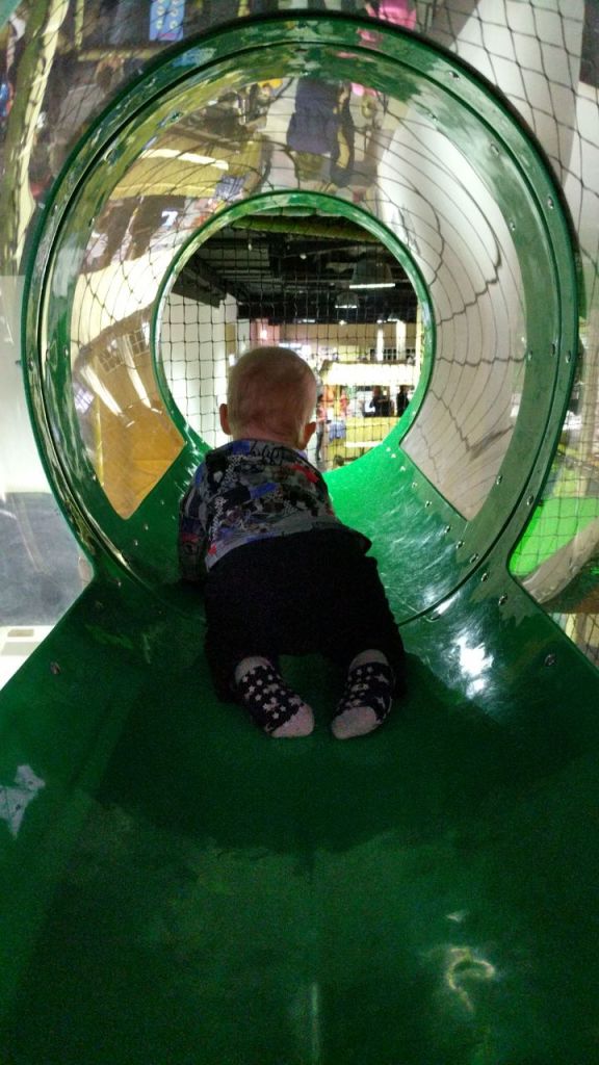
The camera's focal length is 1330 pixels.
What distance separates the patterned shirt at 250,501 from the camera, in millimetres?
About 1617mm from the camera.
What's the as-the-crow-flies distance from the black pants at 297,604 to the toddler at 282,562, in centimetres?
Straight line: 5.6cm.
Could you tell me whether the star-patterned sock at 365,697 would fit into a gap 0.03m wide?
No
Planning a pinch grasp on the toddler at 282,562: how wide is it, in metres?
0.214m or so.
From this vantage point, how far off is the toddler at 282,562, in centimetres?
Around 152.4cm.
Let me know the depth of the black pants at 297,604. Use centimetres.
The camera is 150.0cm from the black pants at 297,604.
